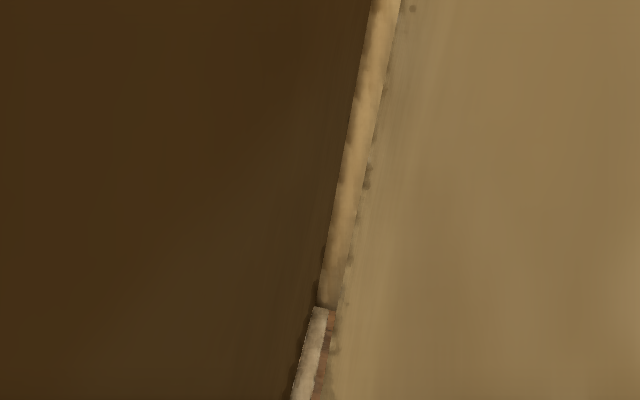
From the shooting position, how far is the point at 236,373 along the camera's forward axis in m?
0.489

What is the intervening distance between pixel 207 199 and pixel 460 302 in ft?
0.653

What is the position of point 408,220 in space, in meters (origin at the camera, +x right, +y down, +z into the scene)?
(0.036, 0.008, 0.206)

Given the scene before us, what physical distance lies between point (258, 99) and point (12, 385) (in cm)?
24.7

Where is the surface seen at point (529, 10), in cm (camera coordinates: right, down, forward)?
(3.6, -3.3, 8.8)

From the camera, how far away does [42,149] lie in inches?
4.90

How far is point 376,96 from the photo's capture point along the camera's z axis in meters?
1.894

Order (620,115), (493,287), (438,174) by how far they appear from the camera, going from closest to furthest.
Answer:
(620,115) < (493,287) < (438,174)

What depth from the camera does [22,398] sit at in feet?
0.451

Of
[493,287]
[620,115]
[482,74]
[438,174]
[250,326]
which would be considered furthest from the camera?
[250,326]

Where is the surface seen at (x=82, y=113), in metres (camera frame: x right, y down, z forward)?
(-0.065, -0.023, 0.138)

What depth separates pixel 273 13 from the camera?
0.339 m

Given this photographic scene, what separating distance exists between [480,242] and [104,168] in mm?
117

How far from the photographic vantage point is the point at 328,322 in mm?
2209

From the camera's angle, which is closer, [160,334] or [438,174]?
[438,174]

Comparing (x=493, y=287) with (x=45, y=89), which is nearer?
(x=493, y=287)

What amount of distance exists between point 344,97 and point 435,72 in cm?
113.9

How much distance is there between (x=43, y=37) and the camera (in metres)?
0.116

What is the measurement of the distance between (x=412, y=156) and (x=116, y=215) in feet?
0.446

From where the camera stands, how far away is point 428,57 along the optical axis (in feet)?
0.868

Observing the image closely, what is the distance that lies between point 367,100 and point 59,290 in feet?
5.975

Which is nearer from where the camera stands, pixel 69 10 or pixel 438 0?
pixel 69 10

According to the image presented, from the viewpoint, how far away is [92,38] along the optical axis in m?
0.136
